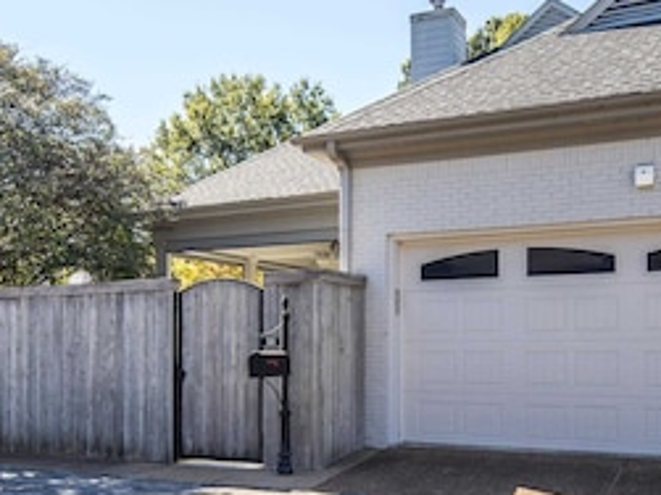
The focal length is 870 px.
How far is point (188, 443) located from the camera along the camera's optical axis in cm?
1026

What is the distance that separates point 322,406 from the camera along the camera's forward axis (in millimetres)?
9349

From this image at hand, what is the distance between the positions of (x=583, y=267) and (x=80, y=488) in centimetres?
578

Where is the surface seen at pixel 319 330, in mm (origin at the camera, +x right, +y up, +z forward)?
(-103, -898, 9368)

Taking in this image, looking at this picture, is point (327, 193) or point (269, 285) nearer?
point (269, 285)

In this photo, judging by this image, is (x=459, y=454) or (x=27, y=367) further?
(x=27, y=367)

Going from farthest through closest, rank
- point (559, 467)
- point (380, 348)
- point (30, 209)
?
1. point (30, 209)
2. point (380, 348)
3. point (559, 467)

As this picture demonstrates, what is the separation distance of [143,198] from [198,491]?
6.16m

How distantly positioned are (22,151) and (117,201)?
1511 mm

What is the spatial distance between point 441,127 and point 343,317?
7.93ft

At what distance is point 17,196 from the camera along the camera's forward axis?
41.0 feet

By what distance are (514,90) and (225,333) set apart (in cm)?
439

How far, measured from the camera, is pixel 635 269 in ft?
29.7

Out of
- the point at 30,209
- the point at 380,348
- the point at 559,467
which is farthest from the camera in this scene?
the point at 30,209

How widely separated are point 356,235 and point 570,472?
12.5 ft

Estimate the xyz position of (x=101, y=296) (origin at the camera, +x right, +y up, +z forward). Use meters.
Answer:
(-2.79, -0.60, 10.82)

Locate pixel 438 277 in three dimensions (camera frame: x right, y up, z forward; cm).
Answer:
(129, -36, 1024)

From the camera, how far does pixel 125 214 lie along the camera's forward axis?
1345 cm

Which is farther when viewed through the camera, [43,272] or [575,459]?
[43,272]

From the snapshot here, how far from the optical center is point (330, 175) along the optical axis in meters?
14.2

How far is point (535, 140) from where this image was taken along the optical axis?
9536mm

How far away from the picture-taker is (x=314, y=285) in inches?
367

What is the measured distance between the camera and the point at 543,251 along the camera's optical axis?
31.7 feet
